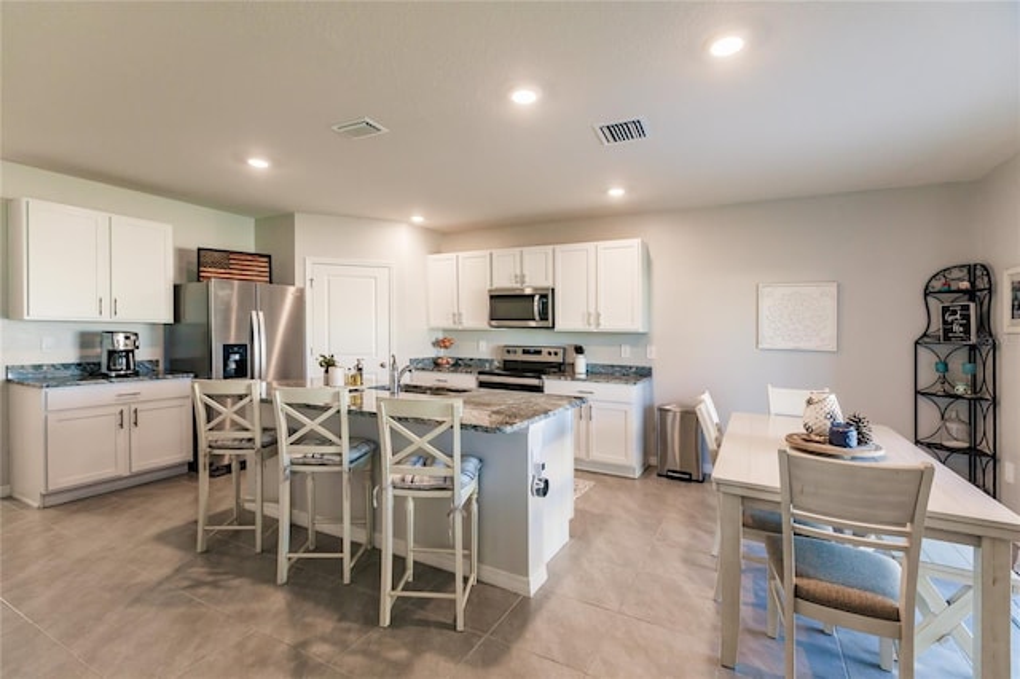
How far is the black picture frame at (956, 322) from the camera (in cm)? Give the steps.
Edges: (960, 302), (960, 342)
Real size ≈ 31.2 cm
Apparent size = 342 − 302 = 40 px
Focal length ≈ 480 px
Distance = focal length × real size ÷ apparent size = 480 × 31.2 ÷ 40 = 374.4 cm
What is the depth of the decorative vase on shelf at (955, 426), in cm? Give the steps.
Edges: (954, 410), (954, 447)
Real size ≈ 29.4 cm
Apparent size = 447 − 410 = 37 px
Distance = focal length × real size ÷ apparent size = 480 × 29.4 ÷ 37 = 381.4 cm
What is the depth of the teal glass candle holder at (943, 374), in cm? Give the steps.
Edges: (939, 359), (946, 394)
Real size ≈ 28.6 cm
Apparent size = √((946 − 939)² + (394 − 359)²) = 36 px
Distance = focal length × real size ÷ apparent size = 480 × 28.6 ÷ 36 = 381.3 cm
